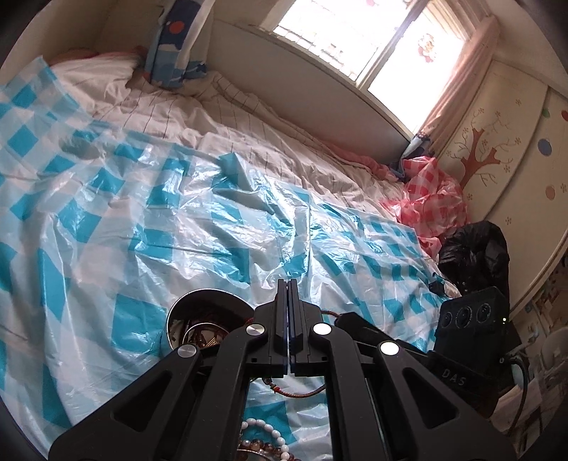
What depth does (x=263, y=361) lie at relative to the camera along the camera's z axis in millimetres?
67

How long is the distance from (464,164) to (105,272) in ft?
6.407

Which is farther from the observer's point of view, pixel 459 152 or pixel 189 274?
pixel 459 152

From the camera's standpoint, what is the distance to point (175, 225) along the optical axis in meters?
0.284

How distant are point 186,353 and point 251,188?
42.2 cm

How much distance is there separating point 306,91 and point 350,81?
35.6 centimetres

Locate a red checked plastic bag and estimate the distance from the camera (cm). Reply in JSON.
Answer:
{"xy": [430, 199], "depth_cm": 97.0}

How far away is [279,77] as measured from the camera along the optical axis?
84.0 centimetres

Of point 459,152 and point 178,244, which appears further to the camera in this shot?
point 459,152

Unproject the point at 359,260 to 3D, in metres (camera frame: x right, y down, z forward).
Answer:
(0.157, 0.059, 0.428)

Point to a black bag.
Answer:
(476, 248)

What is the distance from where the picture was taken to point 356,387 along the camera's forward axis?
0.157 feet

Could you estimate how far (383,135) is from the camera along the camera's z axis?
117.6 cm

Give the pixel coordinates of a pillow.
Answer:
(174, 46)

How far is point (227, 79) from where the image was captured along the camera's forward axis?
779 millimetres

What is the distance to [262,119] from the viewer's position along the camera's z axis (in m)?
0.868

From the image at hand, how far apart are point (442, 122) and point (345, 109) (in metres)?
0.712

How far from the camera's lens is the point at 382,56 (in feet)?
3.027

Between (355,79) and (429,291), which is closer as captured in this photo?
(429,291)

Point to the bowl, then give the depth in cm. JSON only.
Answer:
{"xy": [185, 309], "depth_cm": 18.0}

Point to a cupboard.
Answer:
(504, 142)

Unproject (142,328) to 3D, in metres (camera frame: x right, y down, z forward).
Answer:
(-0.132, 0.092, 0.161)
